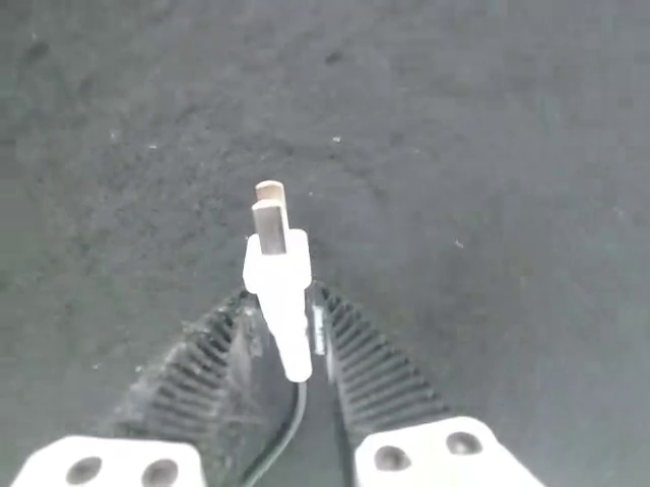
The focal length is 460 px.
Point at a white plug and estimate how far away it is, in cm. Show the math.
Location: (276, 263)
Endpoints: (244, 281), (311, 281)
Apparent size = 311 − 244 = 67 px
Physical size ≈ 1.8 cm
Depth = focal length × physical size ÷ apparent size = 460 × 1.8 ÷ 67 = 12.4 cm
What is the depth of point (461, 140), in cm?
16.1
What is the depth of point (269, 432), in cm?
15.9
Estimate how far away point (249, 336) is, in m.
0.11
